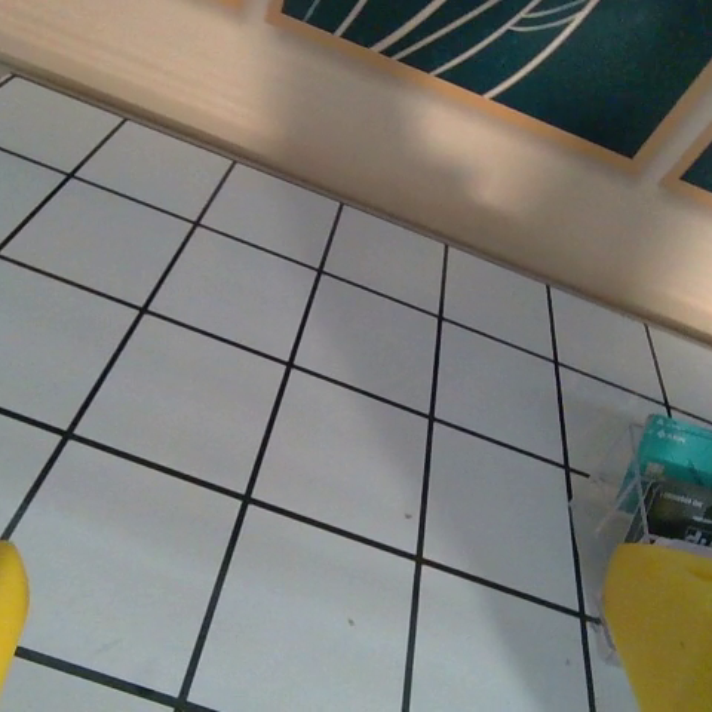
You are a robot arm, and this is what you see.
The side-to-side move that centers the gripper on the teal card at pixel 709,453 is 23 centimetres right.
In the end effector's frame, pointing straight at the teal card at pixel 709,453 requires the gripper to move down.
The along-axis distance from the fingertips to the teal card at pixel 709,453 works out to 21 centimetres.
